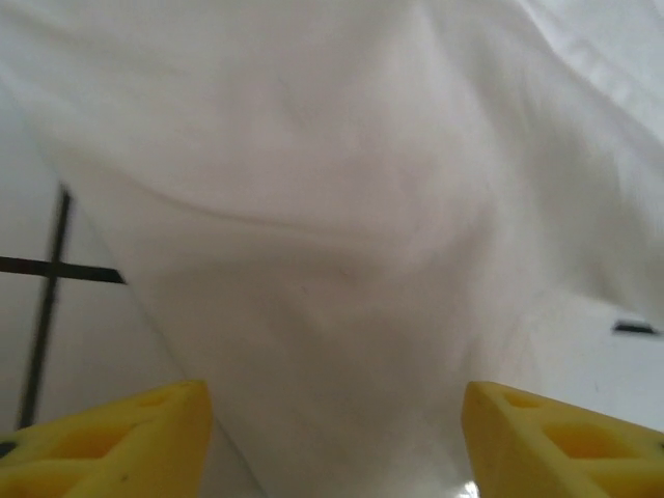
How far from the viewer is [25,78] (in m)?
0.11

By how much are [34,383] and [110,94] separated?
8.1 centimetres

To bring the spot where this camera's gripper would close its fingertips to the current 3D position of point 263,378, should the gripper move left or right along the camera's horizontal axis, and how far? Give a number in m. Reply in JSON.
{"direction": "left", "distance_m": 0.020}

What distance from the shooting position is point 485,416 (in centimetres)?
8.2

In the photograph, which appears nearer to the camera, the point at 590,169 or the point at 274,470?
the point at 274,470

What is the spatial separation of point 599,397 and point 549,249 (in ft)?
0.16

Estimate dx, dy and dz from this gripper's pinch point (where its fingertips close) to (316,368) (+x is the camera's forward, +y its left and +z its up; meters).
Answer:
(0.022, 0.005, 0.001)

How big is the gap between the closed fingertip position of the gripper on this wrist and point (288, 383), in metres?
0.03

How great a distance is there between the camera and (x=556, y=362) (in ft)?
0.42

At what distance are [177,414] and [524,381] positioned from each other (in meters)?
0.10

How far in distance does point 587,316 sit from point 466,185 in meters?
0.06

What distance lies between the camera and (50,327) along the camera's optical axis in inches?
4.24

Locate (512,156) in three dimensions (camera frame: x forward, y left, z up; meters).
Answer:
(0.131, -0.059, 0.031)

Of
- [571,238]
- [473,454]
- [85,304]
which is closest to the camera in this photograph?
[473,454]

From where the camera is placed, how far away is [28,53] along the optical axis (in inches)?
4.44

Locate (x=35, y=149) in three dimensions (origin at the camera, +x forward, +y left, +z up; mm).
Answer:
(111, 80, 28)

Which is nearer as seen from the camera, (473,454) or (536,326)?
(473,454)

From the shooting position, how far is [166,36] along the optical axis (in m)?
0.12

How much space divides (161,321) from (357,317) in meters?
0.05

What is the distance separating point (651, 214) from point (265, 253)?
12.9 cm

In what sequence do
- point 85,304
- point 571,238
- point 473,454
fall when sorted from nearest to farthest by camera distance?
point 473,454
point 85,304
point 571,238

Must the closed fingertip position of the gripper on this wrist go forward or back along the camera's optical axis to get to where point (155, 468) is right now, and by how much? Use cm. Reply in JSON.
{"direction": "back", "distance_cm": 2.6}

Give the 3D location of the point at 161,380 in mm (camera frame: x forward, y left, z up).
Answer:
(110, 45, -35)

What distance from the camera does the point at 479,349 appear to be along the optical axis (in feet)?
0.41

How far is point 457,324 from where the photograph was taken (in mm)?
123

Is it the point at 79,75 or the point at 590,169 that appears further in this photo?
the point at 590,169

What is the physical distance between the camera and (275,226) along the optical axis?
0.12 meters
